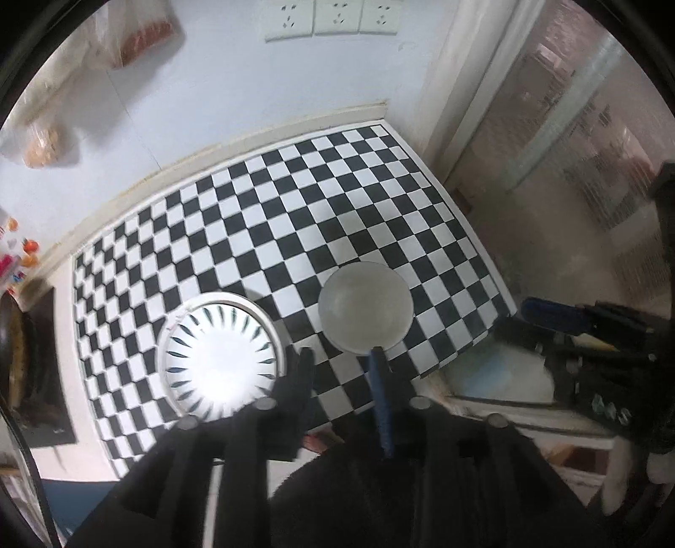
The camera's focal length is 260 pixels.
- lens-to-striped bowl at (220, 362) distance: 0.368 m
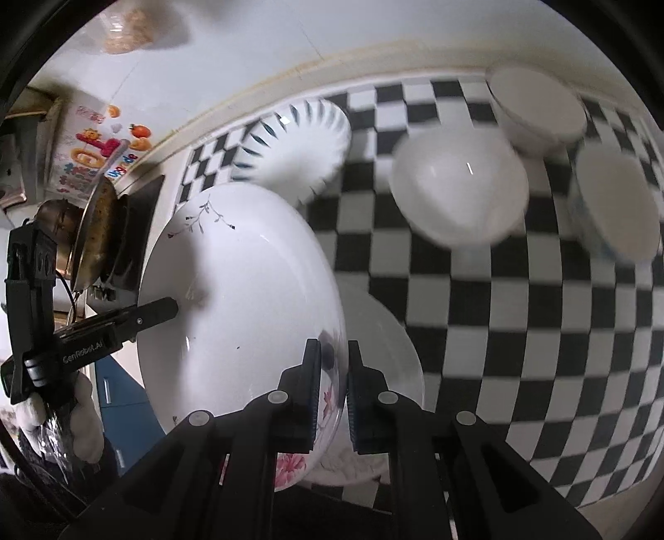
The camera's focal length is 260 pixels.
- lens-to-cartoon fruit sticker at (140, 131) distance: 0.406 m
